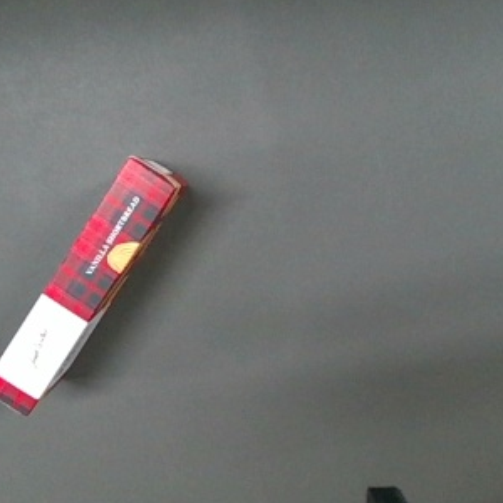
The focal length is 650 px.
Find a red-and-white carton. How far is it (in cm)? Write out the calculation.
Position in the image: (86, 285)
Edge pixels: (58, 268), (109, 301)
Span in pixels = √((109 - 58)² + (301 - 268)²) = 61 px
True span ≈ 4.5 cm
Distance = focal length × true span / span in pixels = 650 × 4.5 / 61 = 48.0 cm
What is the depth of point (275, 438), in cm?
57.1
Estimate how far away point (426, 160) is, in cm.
52.7
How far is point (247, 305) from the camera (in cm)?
55.0
